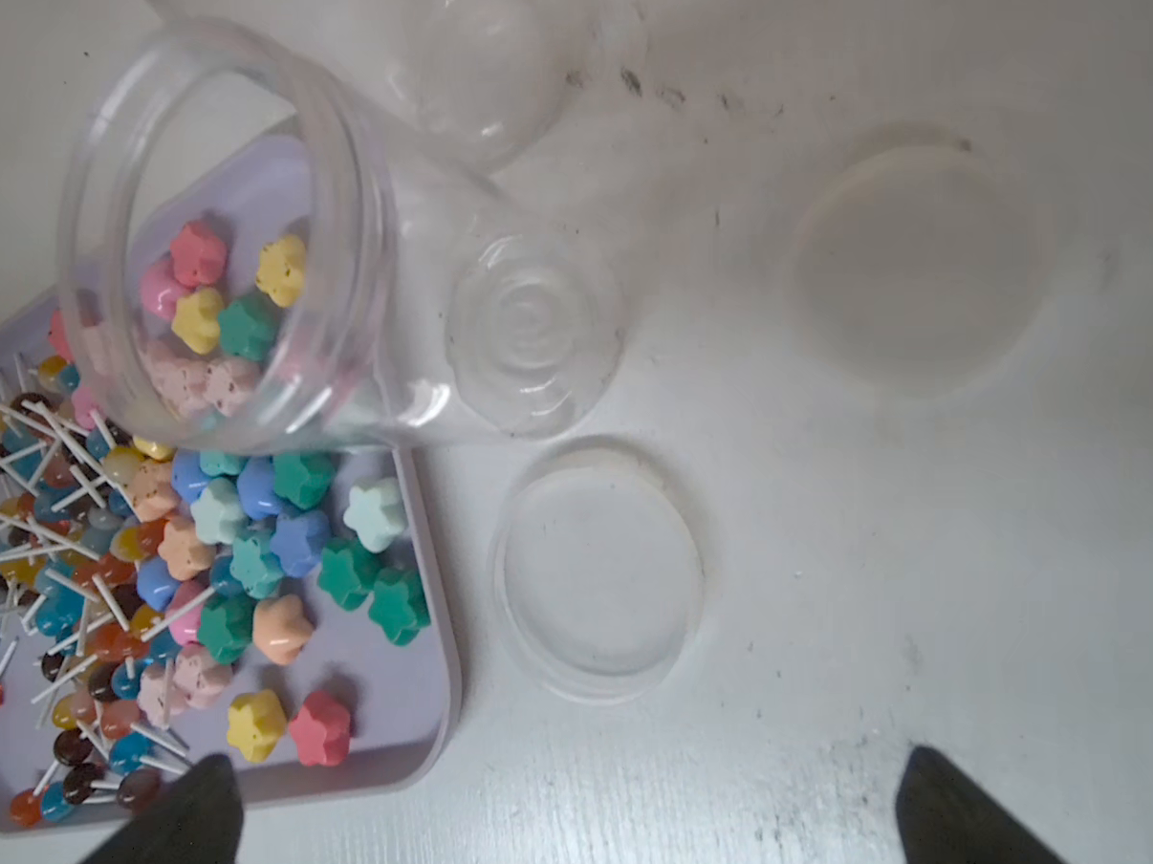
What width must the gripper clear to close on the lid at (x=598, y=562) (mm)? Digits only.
67
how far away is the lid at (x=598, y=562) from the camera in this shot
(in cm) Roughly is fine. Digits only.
20
